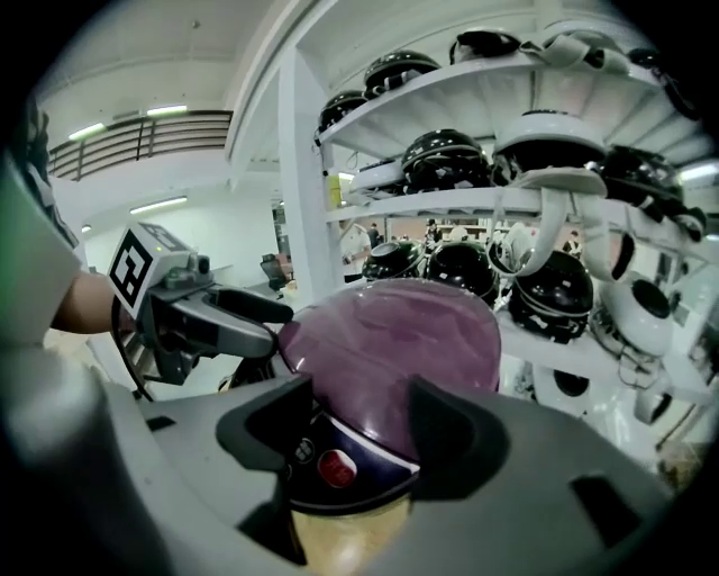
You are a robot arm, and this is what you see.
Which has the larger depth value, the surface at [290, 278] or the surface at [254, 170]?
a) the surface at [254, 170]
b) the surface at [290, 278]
b

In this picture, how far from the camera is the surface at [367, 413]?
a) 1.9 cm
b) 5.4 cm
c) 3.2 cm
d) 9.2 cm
d

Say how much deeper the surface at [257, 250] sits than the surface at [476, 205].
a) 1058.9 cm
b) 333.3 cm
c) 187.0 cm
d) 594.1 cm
b

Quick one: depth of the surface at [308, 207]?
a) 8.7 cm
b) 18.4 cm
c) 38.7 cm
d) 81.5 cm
d

